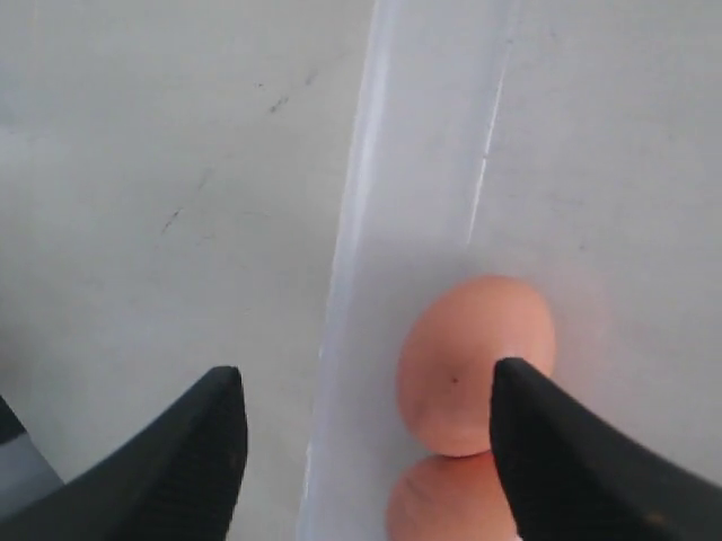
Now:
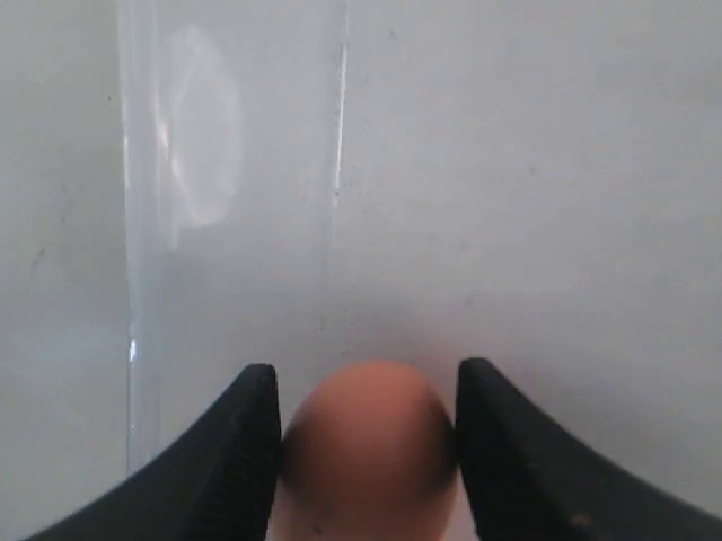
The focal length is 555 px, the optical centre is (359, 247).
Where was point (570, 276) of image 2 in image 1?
[662, 226]
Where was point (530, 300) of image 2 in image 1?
[627, 245]
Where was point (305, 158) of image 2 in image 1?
[437, 133]
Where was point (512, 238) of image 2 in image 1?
[616, 196]
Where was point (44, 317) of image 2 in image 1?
[169, 268]
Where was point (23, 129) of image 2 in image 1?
[168, 107]
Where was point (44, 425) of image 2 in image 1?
[157, 363]
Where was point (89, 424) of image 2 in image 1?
[204, 360]
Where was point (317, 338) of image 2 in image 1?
[433, 280]
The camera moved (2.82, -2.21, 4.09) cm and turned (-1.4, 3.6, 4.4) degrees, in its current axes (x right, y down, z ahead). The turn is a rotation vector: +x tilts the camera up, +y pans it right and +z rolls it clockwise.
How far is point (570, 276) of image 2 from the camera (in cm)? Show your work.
In image 1: (662, 226)
Lens distortion: small
Corrected for the turn = (662, 226) rotated by (1.4, -3.6, -4.4) degrees = (616, 192)
Disparity in y = 192 - 276 = -84 px
Pixels from centre = 192 - 247 = -55 px
Depth = (focal length * move down - pixels from centre * move ahead) / disparity = (555 * (-2.21) - (-55) * 4.09) / (-84) = (-1226.55 - (-224.95)) / (-84) = -1001.6 / (-84) = 11.9 cm
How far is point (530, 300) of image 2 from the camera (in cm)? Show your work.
In image 1: (627, 245)
Lens distortion: small
Corrected for the turn = (627, 245) rotated by (1.4, -3.6, -4.4) degrees = (584, 213)
Disparity in y = 213 - 300 = -87 px
Pixels from centre = 213 - 247 = -34 px
Depth = (focal length * move down - pixels from centre * move ahead) / disparity = (555 * (-2.21) - (-34) * 4.09) / (-87) = (-1226.55 - (-139.06)) / (-87) = -1087.49 / (-87) = 12.5 cm
